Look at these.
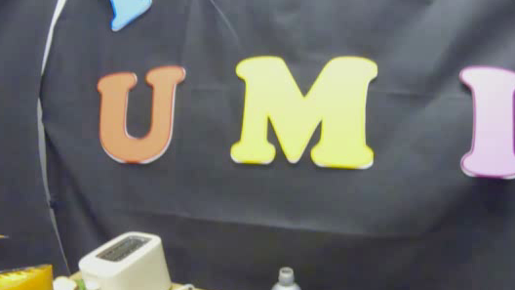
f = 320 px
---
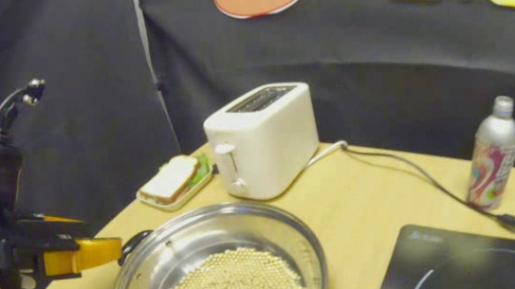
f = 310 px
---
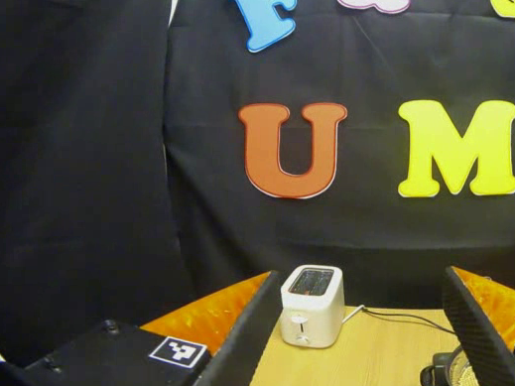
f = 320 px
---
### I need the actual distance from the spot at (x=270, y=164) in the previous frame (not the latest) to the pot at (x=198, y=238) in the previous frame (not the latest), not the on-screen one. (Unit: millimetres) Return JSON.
{"result_mm": 208}

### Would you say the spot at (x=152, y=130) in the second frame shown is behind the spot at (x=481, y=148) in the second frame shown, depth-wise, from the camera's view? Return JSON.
{"result": true}

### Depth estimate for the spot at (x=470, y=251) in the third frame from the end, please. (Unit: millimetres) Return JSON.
{"result_mm": 607}

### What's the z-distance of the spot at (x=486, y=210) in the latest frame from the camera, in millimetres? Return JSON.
{"result_mm": 577}

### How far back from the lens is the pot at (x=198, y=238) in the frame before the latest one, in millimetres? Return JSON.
{"result_mm": 424}

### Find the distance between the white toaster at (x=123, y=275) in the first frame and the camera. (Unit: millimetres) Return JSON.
{"result_mm": 618}

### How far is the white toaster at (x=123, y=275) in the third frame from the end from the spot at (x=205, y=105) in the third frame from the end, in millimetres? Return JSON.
{"result_mm": 530}

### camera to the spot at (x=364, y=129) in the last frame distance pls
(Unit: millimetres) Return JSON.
{"result_mm": 652}

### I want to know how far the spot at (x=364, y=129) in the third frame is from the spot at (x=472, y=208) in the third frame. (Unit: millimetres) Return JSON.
{"result_mm": 324}

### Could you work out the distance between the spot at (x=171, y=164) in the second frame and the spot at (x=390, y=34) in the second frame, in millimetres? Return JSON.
{"result_mm": 608}

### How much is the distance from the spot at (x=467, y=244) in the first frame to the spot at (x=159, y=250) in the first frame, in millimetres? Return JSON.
{"result_mm": 795}

